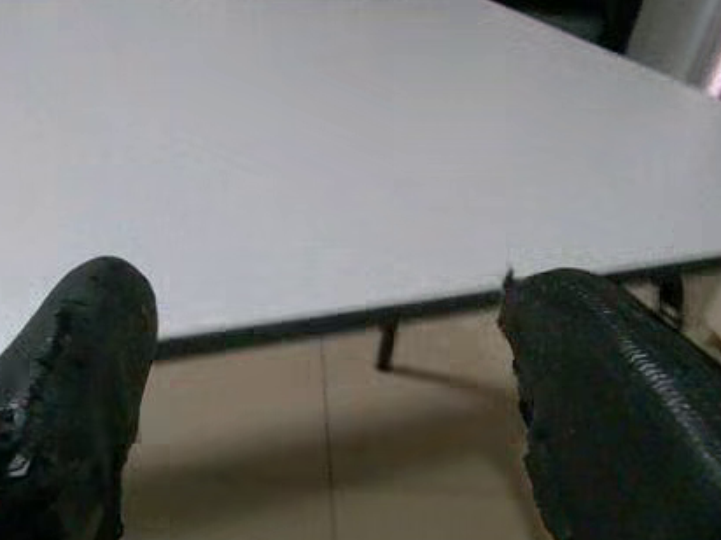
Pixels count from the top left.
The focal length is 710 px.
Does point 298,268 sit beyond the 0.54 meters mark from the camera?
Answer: No
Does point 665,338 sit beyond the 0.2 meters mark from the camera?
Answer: No
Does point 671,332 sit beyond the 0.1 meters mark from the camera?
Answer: No
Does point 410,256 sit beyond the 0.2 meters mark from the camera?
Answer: Yes
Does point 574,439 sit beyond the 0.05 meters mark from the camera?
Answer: Yes
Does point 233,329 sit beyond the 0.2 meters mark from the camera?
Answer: Yes
